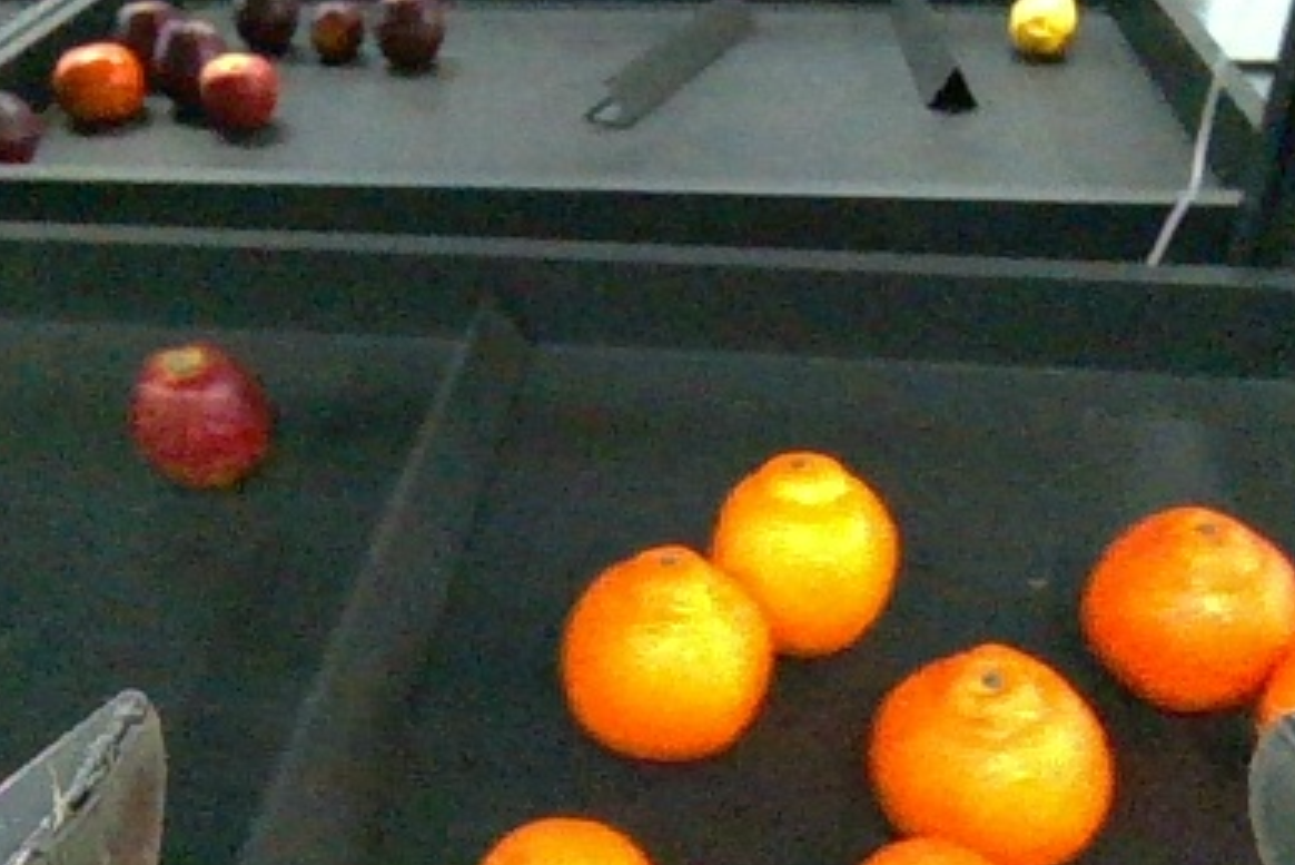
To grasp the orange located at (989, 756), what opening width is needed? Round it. 10 centimetres
